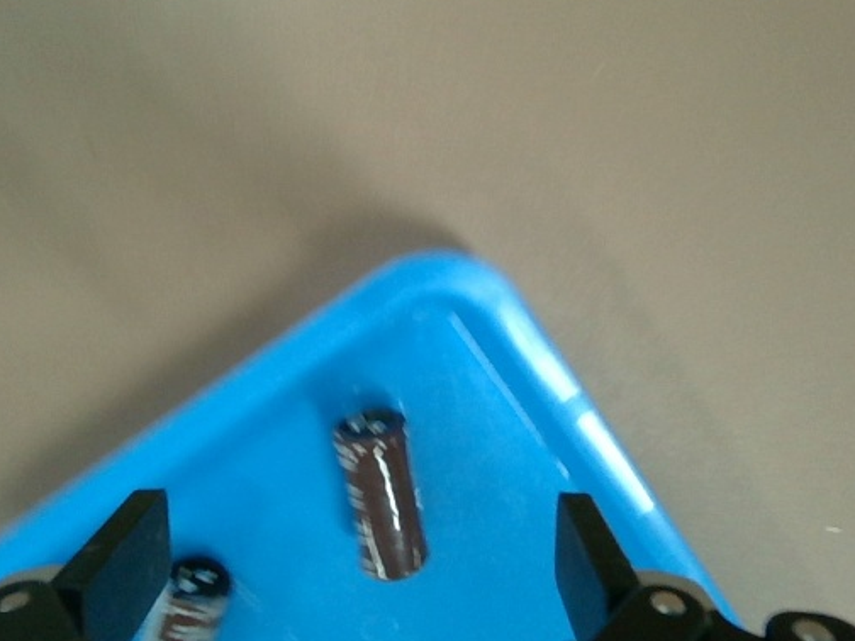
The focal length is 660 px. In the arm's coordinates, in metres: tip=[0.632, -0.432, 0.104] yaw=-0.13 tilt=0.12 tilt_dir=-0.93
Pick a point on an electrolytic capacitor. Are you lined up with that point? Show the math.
Electrolytic capacitor: at (370, 438)
Spot straight below the gripper: (356, 391)
Error right in the picture: about 0.005 m
Error up in the picture: about -0.012 m
Picture right, in the arm's axes = (cos(yaw), sin(yaw)) = (cos(-0.13), sin(-0.13)) = (0.992, -0.130)
Picture up, in the arm's axes = (-sin(yaw), cos(yaw)) = (0.130, 0.992)
Move = error right * picture right + error up * picture up = 0.005 * (0.992, -0.130) + (-0.012) * (0.130, 0.992) = (0.003, -0.013) m
Target = tip + move = (0.632, -0.432) + (0.003, -0.013) = (0.635, -0.445) m
Distance to move = sqrt(0.003^2 + (-0.013)^2) = 0.013 m
Lined up (within 0.02 m)? 0.013 < 0.02, so yes
